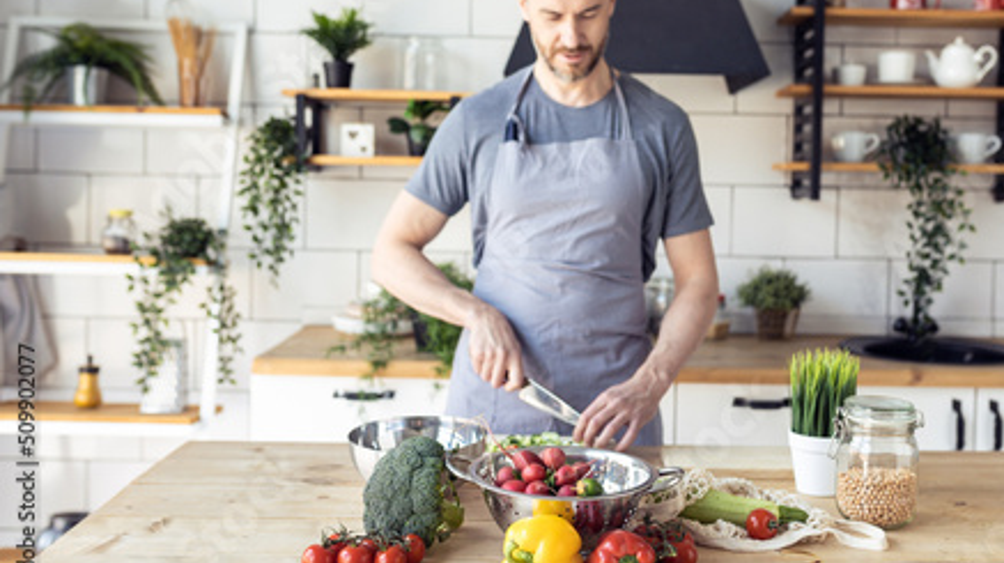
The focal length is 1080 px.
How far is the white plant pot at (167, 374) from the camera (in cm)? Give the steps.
Opposite edges: (170, 339), (170, 414)
True span ≈ 22.6 cm
Span in the image = 414 - 339 = 75 px
Depth = focal length * true span / span in the image = 1080 * 22.6 / 75 = 325.4 cm
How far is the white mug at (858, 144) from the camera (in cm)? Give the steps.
Opposite edges: (829, 143), (880, 143)
True span ≈ 15.9 cm
Span in the image = 880 - 829 = 51 px
Depth = focal length * true span / span in the image = 1080 * 15.9 / 51 = 336.7 cm
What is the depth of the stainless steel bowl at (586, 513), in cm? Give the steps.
Opposite edges: (446, 463), (645, 499)
True span ≈ 25.6 cm
Span in the image = sqrt((645 - 446)^2 + (499 - 463)^2) = 202 px
Depth = focal length * true span / span in the image = 1080 * 25.6 / 202 = 136.9 cm
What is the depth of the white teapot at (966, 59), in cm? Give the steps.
Opposite edges: (926, 56), (998, 56)
True span ≈ 22.0 cm
Span in the image = 998 - 926 = 72 px
Depth = focal length * true span / span in the image = 1080 * 22.0 / 72 = 330.0 cm
